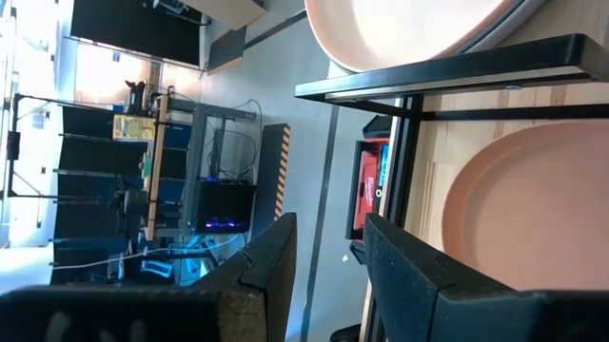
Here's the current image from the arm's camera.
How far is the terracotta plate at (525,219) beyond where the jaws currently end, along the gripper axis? 14.6 centimeters more.
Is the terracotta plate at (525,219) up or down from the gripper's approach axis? It's down in the gripper's frame.
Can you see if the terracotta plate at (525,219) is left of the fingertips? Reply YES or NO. NO
